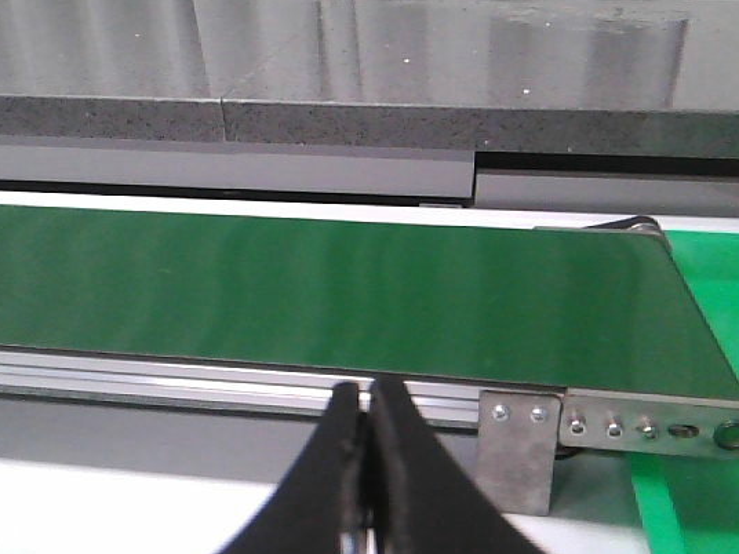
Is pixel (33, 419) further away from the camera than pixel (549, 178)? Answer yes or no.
no
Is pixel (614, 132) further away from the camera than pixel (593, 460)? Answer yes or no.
yes
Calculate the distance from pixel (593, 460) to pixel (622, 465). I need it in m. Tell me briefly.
Around 0.014 m.
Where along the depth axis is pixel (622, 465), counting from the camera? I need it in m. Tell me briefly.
Depth: 0.352 m.
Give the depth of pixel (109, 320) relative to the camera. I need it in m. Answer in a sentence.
It's roughly 0.340 m from the lens.
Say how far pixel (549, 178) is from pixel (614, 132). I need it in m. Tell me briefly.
0.068 m
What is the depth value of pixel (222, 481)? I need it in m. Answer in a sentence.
That's 0.346 m.
